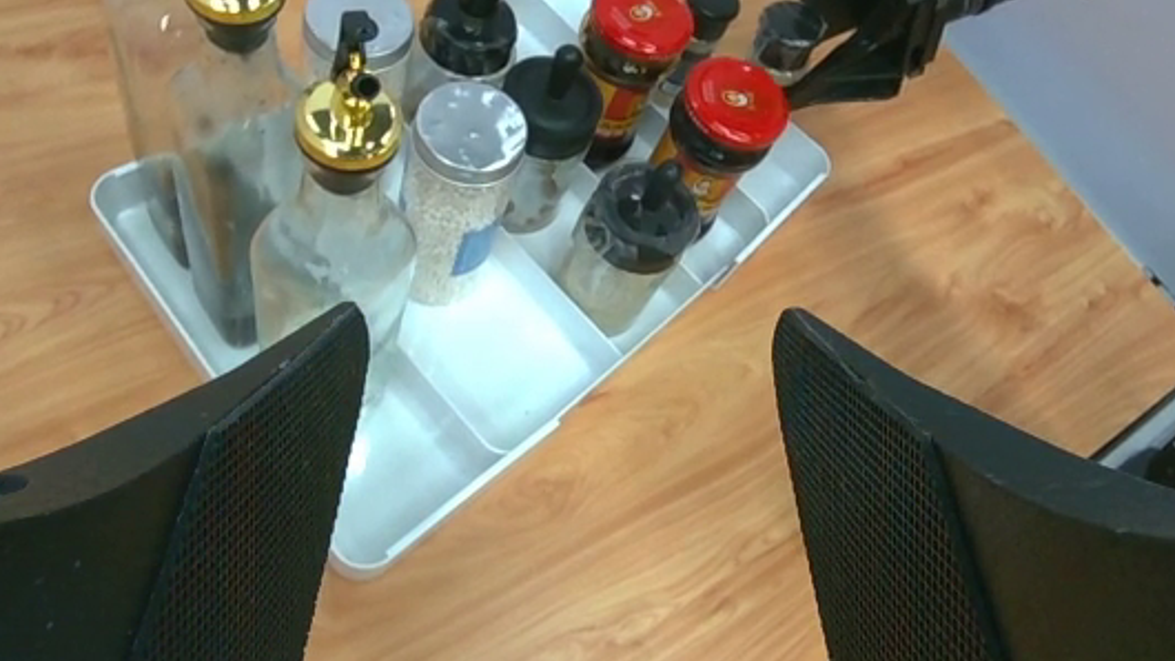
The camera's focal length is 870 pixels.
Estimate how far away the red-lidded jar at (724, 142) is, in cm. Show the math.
Real size: about 6.1 cm
Endpoints: (674, 102), (754, 166)
Size in the image = sqrt((754 - 674)^2 + (166 - 102)^2) = 102 px
Distance = focal length * real size / size in the image = 870 * 6.1 / 102 = 52.0 cm
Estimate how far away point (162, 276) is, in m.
0.504
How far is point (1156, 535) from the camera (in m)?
0.055
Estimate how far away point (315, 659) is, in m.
0.429
